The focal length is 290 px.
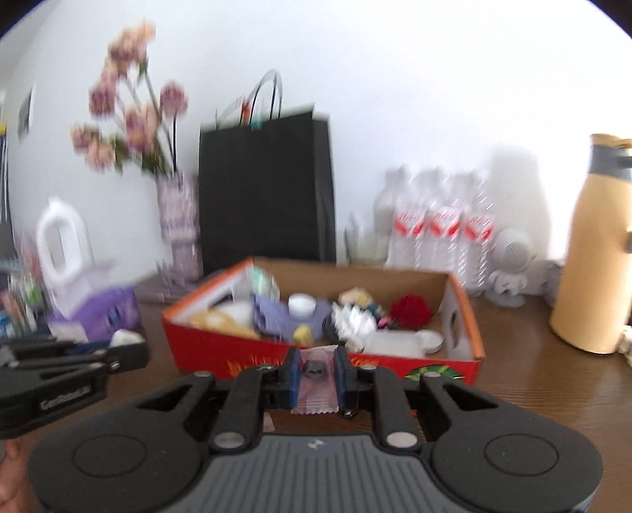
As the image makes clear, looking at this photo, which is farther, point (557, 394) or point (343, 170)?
point (343, 170)

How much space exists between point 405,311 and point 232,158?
0.394m

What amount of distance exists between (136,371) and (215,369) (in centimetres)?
12.3

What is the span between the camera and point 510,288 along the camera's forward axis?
0.449 metres

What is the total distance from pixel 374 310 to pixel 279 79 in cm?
49.7

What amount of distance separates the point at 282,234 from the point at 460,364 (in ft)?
1.207

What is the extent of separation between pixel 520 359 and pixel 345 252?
0.388m

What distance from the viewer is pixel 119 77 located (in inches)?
14.87

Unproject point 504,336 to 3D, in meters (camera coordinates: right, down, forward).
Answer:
(0.267, 0.075, 0.355)

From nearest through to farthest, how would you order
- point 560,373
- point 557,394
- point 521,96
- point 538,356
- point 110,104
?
point 557,394, point 560,373, point 538,356, point 521,96, point 110,104

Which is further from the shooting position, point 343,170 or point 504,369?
point 343,170

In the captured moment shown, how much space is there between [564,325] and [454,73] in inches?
18.57

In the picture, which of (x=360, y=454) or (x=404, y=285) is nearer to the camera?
(x=360, y=454)

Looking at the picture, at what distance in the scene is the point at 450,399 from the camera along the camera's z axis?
2.80 inches

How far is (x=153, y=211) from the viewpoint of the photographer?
2.389ft

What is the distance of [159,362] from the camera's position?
0.331 m

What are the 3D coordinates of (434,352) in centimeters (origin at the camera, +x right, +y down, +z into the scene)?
(14.2, 8.4, 33.3)

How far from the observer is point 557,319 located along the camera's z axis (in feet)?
1.114

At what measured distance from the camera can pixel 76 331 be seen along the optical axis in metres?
0.292

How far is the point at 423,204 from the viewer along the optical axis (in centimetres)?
47.7

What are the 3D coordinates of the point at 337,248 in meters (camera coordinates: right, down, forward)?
(0.040, -0.071, 0.588)

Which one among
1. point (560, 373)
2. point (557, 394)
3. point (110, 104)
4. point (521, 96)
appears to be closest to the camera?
point (557, 394)

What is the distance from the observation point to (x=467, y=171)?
459 millimetres
